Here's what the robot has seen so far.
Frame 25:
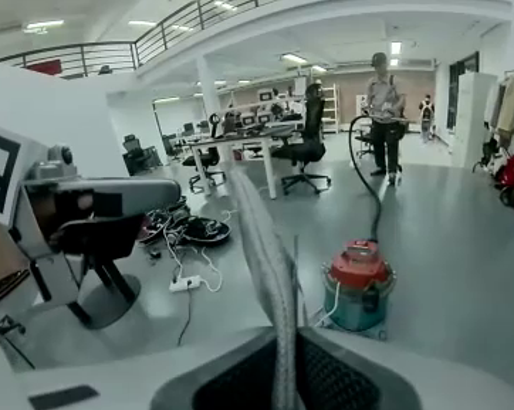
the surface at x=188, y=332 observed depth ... 1.10 m.
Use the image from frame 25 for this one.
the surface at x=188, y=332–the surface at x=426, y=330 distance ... 1.30 m.
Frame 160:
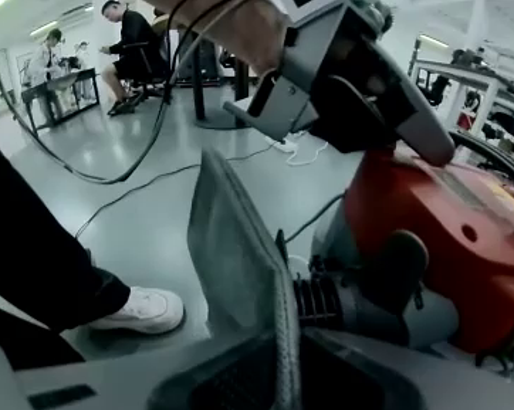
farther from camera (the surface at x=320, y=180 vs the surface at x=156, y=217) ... The surface at x=320, y=180.
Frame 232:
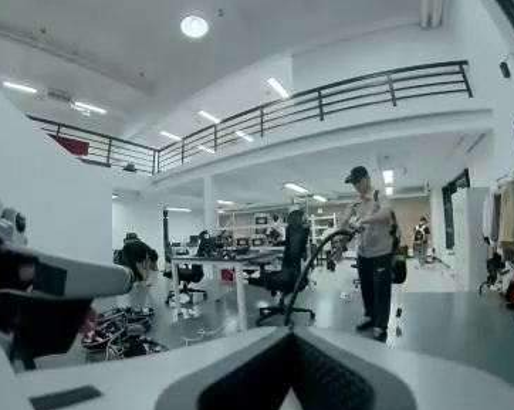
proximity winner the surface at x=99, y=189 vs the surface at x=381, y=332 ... The surface at x=381, y=332.
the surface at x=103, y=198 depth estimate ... 3.93 m.
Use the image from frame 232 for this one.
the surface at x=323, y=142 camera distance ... 3.49 m.
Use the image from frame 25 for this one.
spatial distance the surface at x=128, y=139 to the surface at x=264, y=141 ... 5.43 m.
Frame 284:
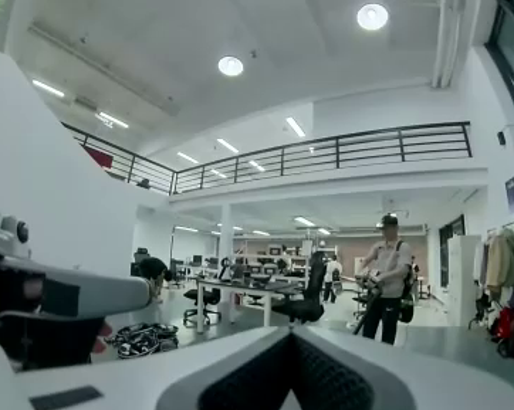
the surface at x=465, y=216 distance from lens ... 3.41 m.
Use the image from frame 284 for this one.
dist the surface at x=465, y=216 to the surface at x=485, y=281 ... 2.34 m.
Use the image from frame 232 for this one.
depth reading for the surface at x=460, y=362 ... 0.85 m.
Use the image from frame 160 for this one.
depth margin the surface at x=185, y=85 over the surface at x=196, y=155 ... 1.89 m.
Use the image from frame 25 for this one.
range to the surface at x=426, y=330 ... 0.74 m.
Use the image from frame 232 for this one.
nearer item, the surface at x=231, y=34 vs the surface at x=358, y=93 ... The surface at x=358, y=93.
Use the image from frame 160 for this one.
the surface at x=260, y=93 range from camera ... 0.17 m.
